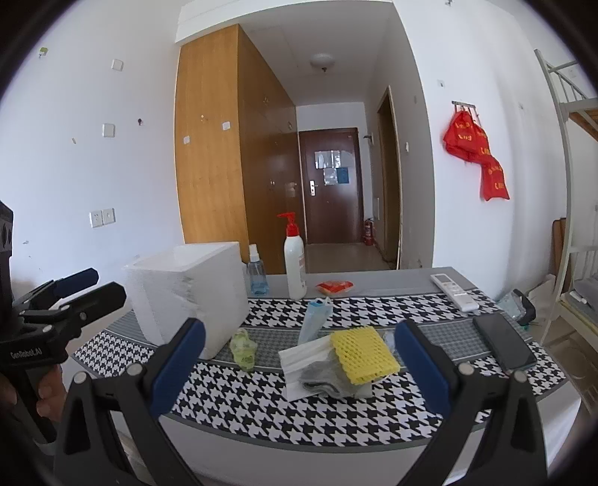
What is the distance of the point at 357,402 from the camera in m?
0.23

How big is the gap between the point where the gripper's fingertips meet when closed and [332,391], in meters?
0.18

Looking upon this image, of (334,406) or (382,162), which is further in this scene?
(382,162)

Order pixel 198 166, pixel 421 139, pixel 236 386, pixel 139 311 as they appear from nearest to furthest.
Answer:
1. pixel 236 386
2. pixel 139 311
3. pixel 421 139
4. pixel 198 166

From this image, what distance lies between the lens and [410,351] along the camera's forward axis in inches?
3.32

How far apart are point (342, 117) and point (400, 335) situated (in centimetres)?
415.6

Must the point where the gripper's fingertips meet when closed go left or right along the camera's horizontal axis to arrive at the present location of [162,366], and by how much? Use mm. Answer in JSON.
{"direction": "left", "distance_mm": 52}

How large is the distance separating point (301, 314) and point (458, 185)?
133.7 centimetres

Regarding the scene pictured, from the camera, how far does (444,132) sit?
42.08 inches

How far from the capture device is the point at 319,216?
3956 millimetres

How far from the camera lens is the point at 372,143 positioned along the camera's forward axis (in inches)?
123.31

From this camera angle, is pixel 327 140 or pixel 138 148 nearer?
pixel 138 148

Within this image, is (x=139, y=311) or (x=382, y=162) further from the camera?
(x=382, y=162)

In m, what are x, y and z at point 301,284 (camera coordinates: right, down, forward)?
(0.004, 0.068, 0.520)

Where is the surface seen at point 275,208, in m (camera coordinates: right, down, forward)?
(-0.242, -0.458, 2.262)

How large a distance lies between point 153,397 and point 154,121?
183.7cm

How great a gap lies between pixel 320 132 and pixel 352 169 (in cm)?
85.7

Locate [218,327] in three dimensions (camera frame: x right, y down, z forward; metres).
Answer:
(-0.136, 0.122, 0.356)

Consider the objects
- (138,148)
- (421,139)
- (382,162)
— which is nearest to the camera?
(138,148)

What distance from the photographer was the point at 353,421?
20.7 cm

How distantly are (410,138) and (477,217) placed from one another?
0.79 metres

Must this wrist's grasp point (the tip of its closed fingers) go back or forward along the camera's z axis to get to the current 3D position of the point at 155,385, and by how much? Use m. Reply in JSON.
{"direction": "back", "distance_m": 0.072}

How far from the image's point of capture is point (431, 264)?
1.35 meters

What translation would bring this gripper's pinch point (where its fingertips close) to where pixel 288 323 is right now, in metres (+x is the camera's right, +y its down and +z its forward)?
(-0.022, 0.099, 0.306)

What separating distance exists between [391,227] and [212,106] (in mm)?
2389

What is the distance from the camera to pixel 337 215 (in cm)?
390.1

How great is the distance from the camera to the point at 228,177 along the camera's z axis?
149.8 cm
